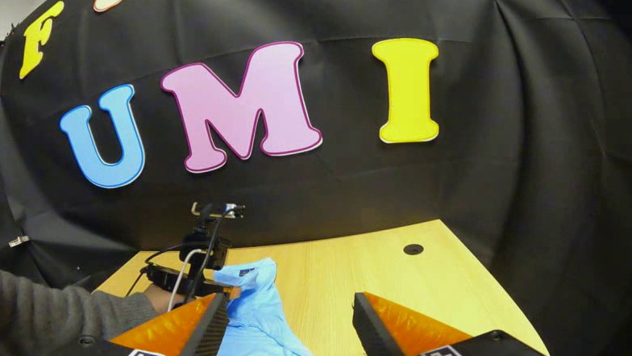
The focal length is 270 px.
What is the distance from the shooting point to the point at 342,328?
44.5cm

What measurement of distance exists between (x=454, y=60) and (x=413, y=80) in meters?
0.154

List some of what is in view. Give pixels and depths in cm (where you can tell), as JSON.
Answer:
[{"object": "grey sleeve", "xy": [35, 305]}, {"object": "table", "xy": [365, 273], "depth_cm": 62.1}]

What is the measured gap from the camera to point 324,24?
1.702ft

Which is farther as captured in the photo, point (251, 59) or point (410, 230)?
point (410, 230)

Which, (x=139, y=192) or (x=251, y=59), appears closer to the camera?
(x=251, y=59)

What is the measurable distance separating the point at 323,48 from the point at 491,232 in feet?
2.934

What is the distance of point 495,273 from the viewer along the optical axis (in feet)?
2.438

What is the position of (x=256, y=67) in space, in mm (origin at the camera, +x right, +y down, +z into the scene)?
(-133, -299, 550)

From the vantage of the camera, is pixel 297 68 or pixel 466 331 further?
pixel 297 68

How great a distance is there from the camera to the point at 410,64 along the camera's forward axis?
1.876 ft

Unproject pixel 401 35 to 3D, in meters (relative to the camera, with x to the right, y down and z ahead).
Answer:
(0.228, -0.406, 0.536)

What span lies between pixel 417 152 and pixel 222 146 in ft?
1.738

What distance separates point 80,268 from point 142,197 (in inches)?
21.76

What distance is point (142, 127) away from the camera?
1.891 feet

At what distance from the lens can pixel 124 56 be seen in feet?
1.581

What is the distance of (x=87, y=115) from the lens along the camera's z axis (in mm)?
522

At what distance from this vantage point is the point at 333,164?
0.679m
